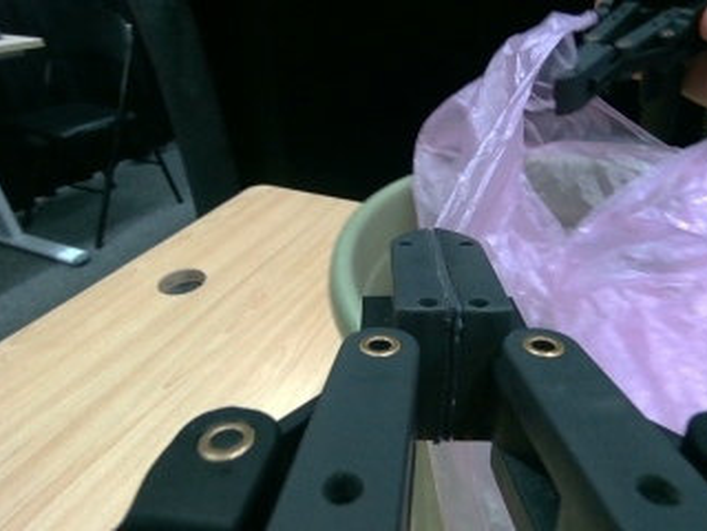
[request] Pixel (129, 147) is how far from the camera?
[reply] 2.52 m
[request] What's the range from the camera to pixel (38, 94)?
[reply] 2.14 m
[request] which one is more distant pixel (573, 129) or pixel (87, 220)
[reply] Pixel (87, 220)
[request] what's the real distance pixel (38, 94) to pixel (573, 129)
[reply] 2.47 m
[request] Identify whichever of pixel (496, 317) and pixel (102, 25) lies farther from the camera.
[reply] Pixel (102, 25)
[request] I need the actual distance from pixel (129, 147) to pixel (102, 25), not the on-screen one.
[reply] 0.72 m
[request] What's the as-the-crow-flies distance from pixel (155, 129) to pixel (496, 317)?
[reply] 2.71 m
